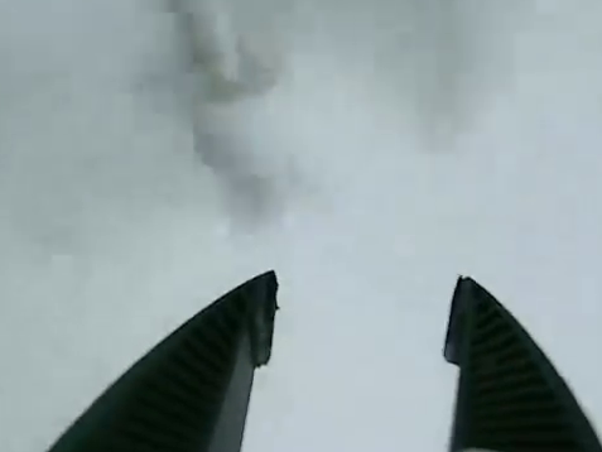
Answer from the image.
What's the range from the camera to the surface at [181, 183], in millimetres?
In camera coordinates, the surface at [181, 183] has a depth of 157 millimetres.
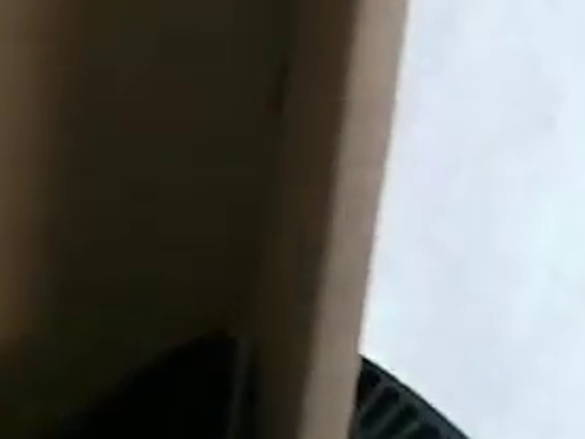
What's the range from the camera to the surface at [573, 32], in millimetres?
In camera coordinates, the surface at [573, 32] has a depth of 131 millimetres.
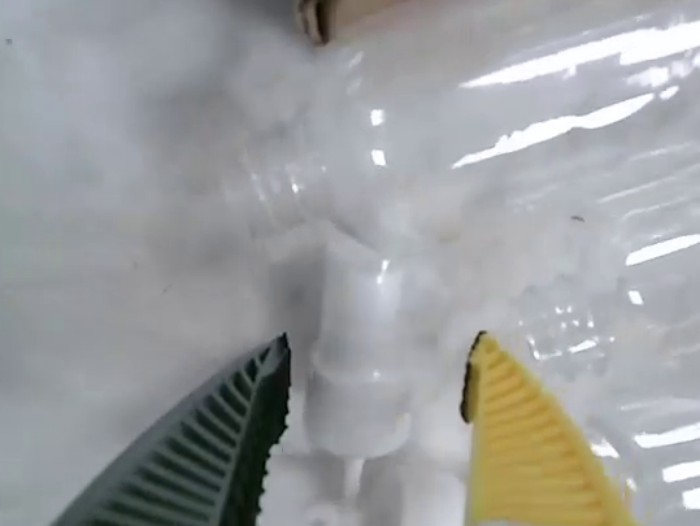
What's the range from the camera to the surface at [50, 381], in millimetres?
In camera coordinates, the surface at [50, 381] has a depth of 130 millimetres.
